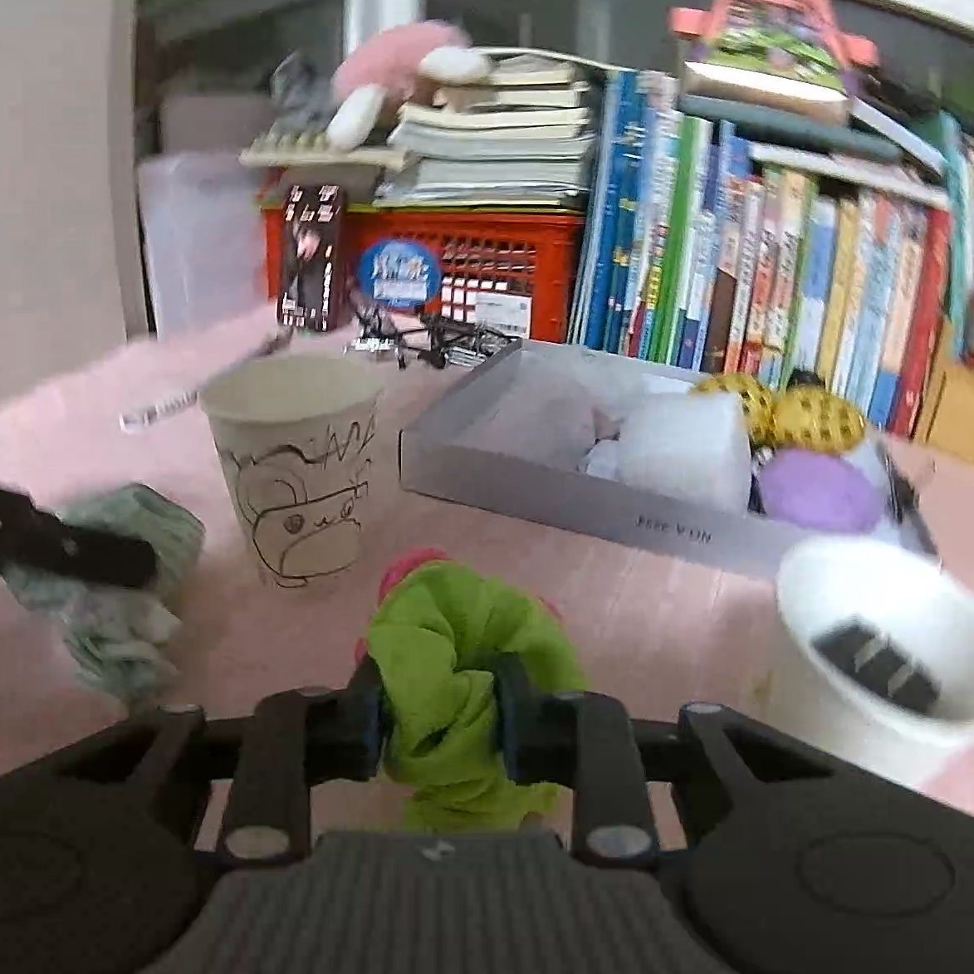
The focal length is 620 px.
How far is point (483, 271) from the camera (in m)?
0.59
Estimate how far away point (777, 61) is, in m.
0.43
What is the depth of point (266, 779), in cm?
6.9
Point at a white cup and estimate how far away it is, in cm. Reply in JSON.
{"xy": [292, 423], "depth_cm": 22.0}
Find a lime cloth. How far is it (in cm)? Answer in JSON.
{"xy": [445, 622], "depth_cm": 12.9}
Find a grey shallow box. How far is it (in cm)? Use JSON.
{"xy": [500, 483], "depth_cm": 31.9}
